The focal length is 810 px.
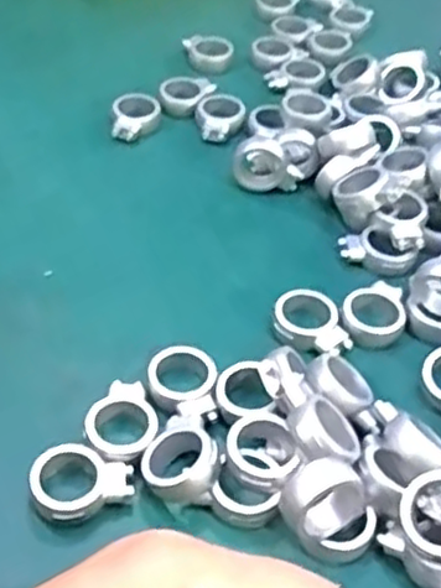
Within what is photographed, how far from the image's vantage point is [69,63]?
1.532 ft

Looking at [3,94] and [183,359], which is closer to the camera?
[183,359]

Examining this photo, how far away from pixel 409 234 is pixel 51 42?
0.255 meters

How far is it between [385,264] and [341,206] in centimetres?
3.4

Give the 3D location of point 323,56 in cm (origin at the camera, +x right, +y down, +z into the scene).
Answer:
(6.1, -14.1, 48.4)

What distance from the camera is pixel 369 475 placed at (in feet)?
0.874

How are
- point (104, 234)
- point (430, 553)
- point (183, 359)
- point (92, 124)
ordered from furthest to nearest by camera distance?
point (92, 124) → point (104, 234) → point (183, 359) → point (430, 553)

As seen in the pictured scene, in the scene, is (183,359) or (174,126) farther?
(174,126)

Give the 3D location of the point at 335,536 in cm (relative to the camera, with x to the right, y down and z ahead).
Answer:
(3.6, 7.7, 25.8)

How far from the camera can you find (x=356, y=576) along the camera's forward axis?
0.261 meters

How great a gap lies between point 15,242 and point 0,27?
0.675ft

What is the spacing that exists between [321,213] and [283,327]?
0.086m

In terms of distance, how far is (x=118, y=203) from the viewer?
38.0 cm

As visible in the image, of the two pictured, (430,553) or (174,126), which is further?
(174,126)

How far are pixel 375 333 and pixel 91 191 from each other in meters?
0.152

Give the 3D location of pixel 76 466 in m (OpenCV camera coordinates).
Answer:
(-0.050, 0.059, 0.277)

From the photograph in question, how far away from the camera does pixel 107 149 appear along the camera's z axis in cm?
41.2

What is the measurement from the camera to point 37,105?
428mm

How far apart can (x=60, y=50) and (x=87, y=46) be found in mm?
18

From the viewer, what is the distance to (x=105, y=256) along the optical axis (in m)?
0.354

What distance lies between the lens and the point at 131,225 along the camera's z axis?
14.58 inches

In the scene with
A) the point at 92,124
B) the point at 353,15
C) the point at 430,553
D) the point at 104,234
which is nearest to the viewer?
the point at 430,553

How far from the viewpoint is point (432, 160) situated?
374 millimetres
